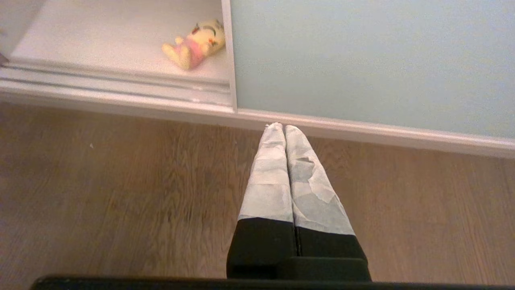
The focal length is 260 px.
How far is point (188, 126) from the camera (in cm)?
74.7
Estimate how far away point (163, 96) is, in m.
0.705
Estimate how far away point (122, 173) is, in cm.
68.4
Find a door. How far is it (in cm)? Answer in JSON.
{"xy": [361, 60], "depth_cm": 48.4}
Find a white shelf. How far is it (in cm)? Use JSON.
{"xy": [100, 36], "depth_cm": 76.0}
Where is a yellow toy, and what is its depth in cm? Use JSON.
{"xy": [195, 44], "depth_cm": 68.5}
